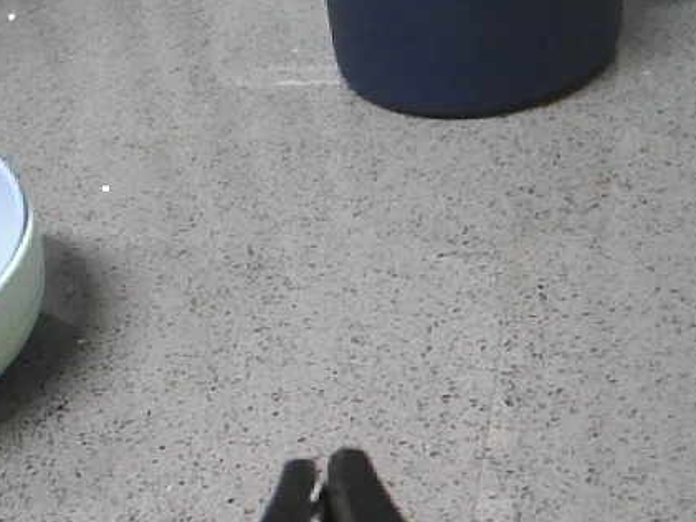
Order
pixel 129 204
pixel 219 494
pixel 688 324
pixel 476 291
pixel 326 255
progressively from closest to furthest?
1. pixel 219 494
2. pixel 688 324
3. pixel 476 291
4. pixel 326 255
5. pixel 129 204

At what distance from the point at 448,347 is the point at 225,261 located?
0.114 meters

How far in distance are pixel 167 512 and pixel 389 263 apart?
0.141 metres

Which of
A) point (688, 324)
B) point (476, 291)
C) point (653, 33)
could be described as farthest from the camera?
point (653, 33)

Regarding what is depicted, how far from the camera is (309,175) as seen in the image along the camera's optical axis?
0.410 meters

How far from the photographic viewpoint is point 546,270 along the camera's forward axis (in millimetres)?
339

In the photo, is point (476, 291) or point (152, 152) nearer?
point (476, 291)

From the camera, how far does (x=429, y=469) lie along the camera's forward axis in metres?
0.274

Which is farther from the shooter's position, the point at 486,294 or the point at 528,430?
the point at 486,294

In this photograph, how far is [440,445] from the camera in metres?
0.281

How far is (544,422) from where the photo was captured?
11.14 inches

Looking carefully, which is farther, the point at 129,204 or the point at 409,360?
the point at 129,204

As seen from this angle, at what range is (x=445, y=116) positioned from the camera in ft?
1.419

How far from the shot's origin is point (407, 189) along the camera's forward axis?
0.392m

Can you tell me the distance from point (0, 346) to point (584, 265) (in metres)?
0.232

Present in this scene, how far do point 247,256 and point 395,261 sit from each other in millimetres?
69

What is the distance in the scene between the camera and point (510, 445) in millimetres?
278

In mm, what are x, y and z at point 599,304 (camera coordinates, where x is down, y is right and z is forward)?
(17, 97, 320)

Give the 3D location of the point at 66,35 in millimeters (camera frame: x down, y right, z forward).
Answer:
(-155, -194, 564)

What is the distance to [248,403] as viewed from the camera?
0.306 metres

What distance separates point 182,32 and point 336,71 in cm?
12.7

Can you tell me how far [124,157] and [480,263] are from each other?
21.0cm

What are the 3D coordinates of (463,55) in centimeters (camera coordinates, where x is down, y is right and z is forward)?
(-10.1, 5.7, 41.0)
